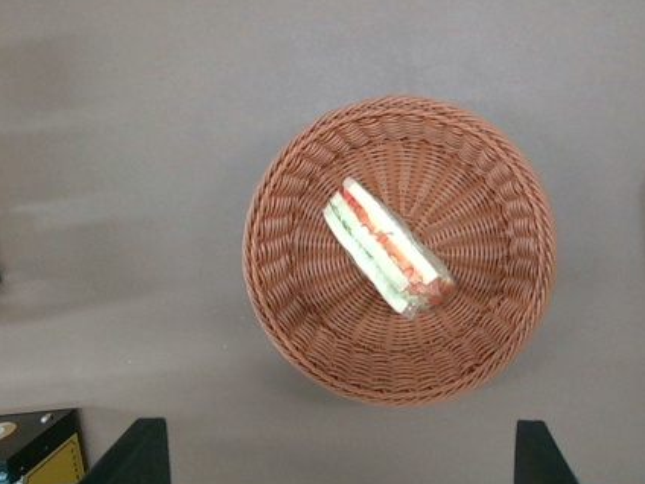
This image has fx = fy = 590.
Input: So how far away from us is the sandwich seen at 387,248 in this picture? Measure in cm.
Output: In camera coordinates, the sandwich seen at 387,248 has a depth of 50.5 centimeters.
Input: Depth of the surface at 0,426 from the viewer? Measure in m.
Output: Looking through the camera, the surface at 0,426 is about 0.641 meters away.
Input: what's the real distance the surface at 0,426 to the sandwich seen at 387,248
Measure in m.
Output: The vector from the surface at 0,426 to the sandwich seen at 387,248 has a length of 0.444 meters.
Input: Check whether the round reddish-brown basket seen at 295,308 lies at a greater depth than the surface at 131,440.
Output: yes
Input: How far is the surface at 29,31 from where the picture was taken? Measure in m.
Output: The camera is separated from the surface at 29,31 by 0.625 meters.
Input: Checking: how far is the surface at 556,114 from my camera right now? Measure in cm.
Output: The surface at 556,114 lies at roughly 56.7 centimeters from the camera.
